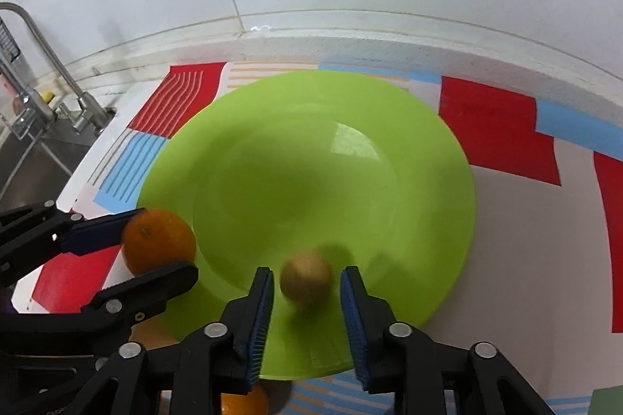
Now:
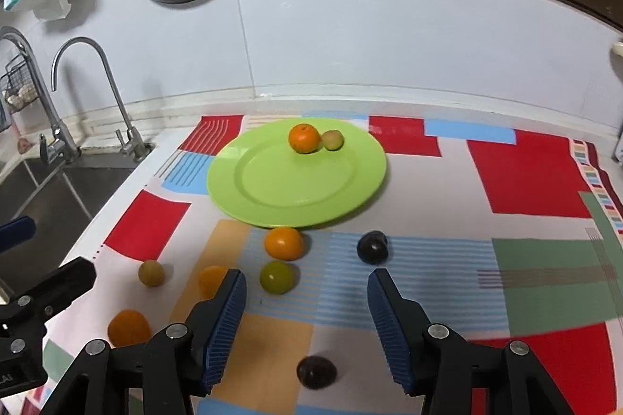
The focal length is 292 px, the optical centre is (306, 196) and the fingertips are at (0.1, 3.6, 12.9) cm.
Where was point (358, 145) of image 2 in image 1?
[421, 140]
